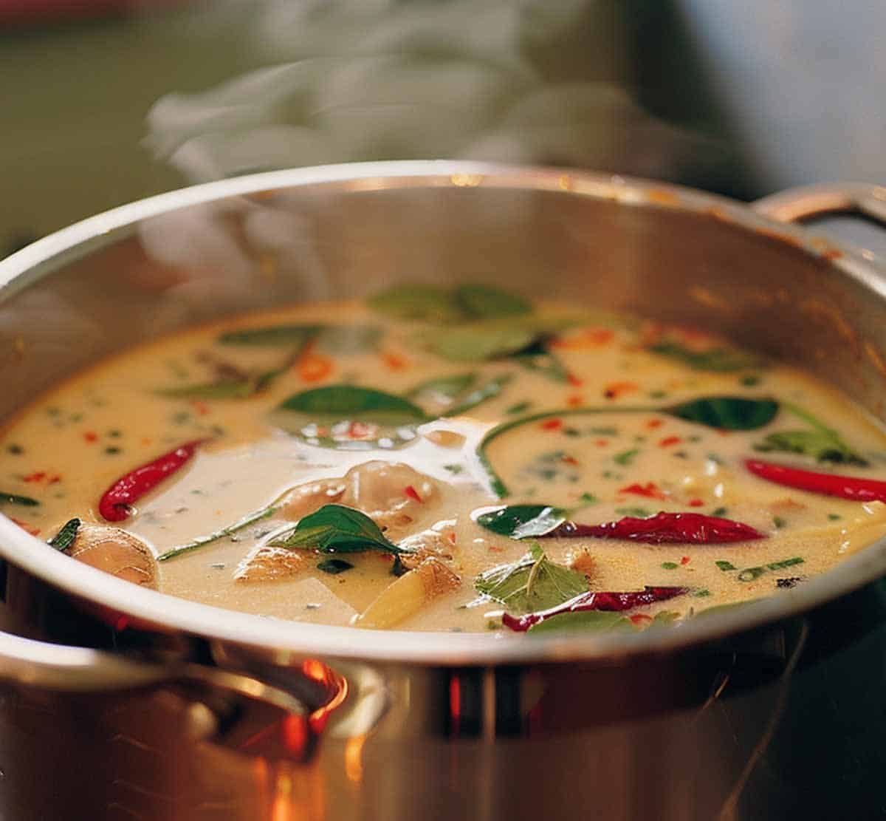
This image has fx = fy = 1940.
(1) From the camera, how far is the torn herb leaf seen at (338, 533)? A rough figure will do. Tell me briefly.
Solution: Somewhere near 489 millimeters.
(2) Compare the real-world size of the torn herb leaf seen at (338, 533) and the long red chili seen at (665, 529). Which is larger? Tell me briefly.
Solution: The long red chili is bigger in reality.
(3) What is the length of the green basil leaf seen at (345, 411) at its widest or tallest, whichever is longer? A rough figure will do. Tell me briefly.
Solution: Roughly 48 millimeters at its longest.
